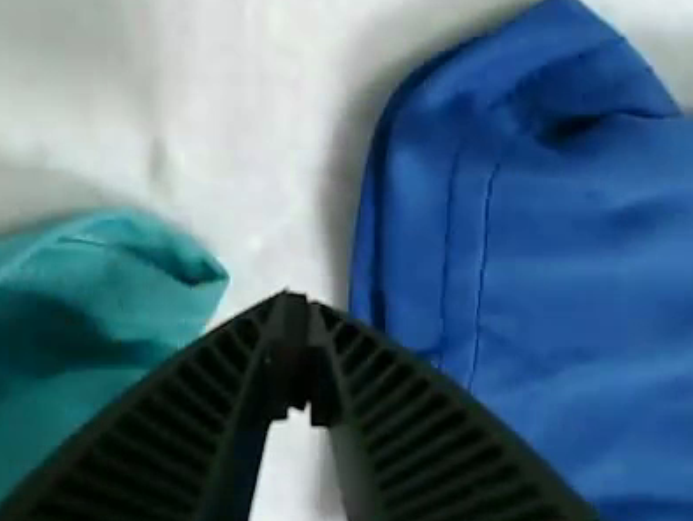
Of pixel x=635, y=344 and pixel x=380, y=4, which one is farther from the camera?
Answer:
pixel x=635, y=344
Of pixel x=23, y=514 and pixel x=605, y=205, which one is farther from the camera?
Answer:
pixel x=605, y=205
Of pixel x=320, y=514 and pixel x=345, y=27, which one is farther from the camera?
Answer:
pixel x=320, y=514
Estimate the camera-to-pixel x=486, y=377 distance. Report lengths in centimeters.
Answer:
about 18.4 cm
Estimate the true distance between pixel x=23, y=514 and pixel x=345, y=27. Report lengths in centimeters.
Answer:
about 9.2 cm
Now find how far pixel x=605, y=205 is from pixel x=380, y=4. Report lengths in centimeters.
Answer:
about 6.3 cm
